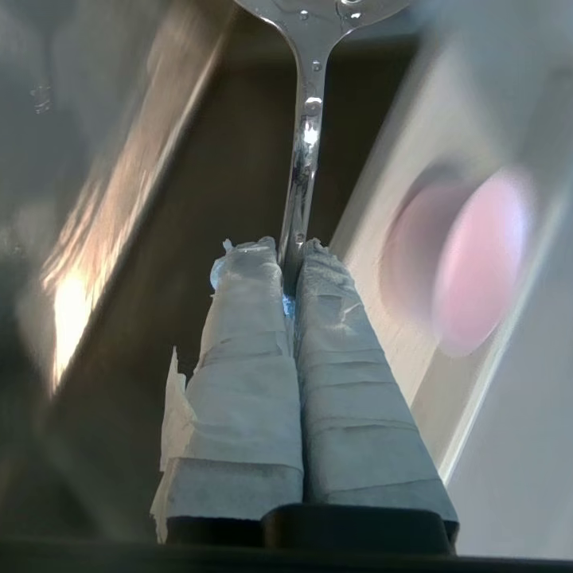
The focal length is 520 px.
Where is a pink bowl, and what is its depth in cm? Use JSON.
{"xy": [463, 224], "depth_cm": 30.2}
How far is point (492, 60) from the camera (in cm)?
36.3
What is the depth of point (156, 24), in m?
0.43
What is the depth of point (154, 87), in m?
0.45
